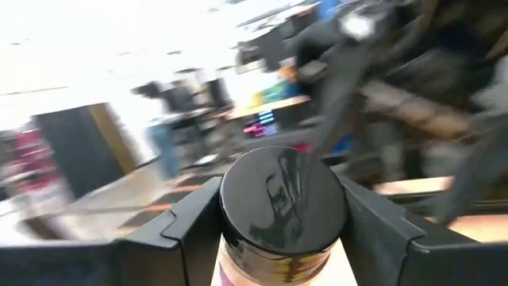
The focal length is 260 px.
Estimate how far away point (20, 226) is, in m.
2.421
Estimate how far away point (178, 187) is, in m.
3.954
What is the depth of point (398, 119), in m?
0.168
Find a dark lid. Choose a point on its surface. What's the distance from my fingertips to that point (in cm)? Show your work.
Where the fingertips would meet: at (279, 190), depth ≈ 11.0 cm
Dark lid: at (284, 215), depth ≈ 8.5 cm
Ahead = object depth - fingertip depth = 8.5 - 11.0 = -2.5 cm
Right of the fingertips ≈ -0.1 cm
Down from the fingertips ≈ 0.4 cm
Straight-line distance = √(ahead² + right² + down²) = √((-2.5)² + (-0.1)² + 0.4²) = 2.5 cm
